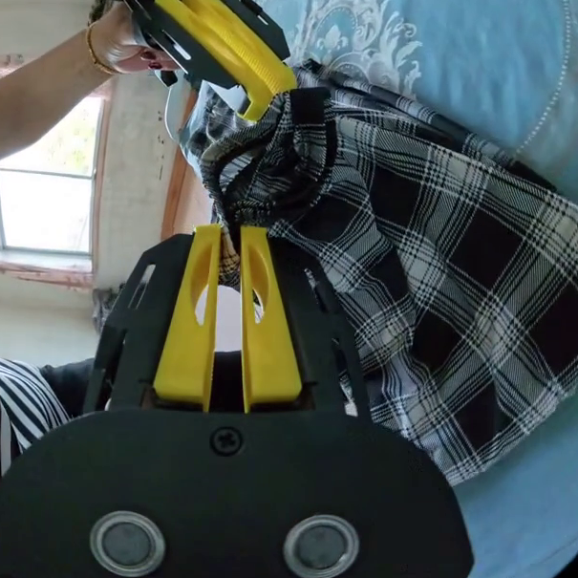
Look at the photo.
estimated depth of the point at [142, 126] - 193 centimeters.
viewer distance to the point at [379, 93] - 22 centimeters.
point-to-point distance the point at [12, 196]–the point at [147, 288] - 341 centimeters.
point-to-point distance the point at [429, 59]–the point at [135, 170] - 278 centimeters.
